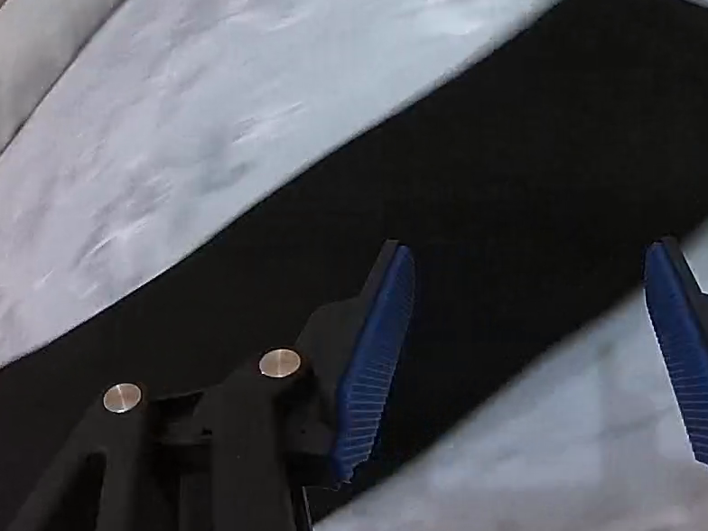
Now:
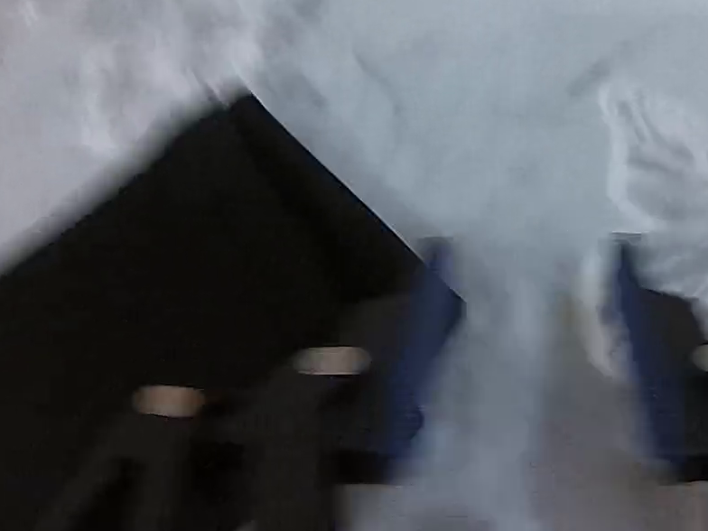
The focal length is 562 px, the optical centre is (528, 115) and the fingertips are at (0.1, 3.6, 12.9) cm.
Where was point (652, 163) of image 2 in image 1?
out of view
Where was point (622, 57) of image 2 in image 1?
out of view
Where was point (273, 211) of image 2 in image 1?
[667, 30]
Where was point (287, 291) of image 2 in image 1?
[695, 73]
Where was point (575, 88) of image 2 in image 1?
out of view
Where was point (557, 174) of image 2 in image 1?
out of view
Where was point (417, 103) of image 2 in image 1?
out of view
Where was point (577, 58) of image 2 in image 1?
out of view
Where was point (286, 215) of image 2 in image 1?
[679, 30]
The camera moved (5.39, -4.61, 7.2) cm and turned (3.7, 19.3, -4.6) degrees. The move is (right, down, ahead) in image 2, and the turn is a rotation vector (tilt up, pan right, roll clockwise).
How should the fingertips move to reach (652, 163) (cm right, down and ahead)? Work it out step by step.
Same point in image 1: out of view, so can't triangulate
Depth by eye ≈ 16.3 cm
Right of the camera = (x − centre x) × depth ÷ focal length = (652 − 528) × 16.3 ÷ 562 = 3.6 cm
Down from the camera = (y − centre y) × depth ÷ focal length = (163 − 115) × 16.3 ÷ 562 = 1.4 cm
Offset = (right, down, depth) − fingertips = (3.6, 1.4, 16.3) − (0.1, 3.6, 12.9) = (3.5, -2.2, 3.4) cm
Between the fingers? no
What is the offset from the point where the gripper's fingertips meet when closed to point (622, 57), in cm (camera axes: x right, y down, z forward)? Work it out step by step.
Same point in image 1: out of view, so can't triangulate
Depth by eye ≈ 18.9 cm
Right of the camera = (x − centre x) × depth ÷ focal length = (622 − 528) × 18.9 ÷ 562 = 3.2 cm
Down from the camera = (y − centre y) × depth ÷ focal length = (57 − 115) × 18.9 ÷ 562 = -2.0 cm
Offset = (right, down, depth) − fingertips = (3.2, -2.0, 18.9) − (0.1, 3.6, 12.9) = (3.1, -5.6, 6.0) cm
Between the fingers? no
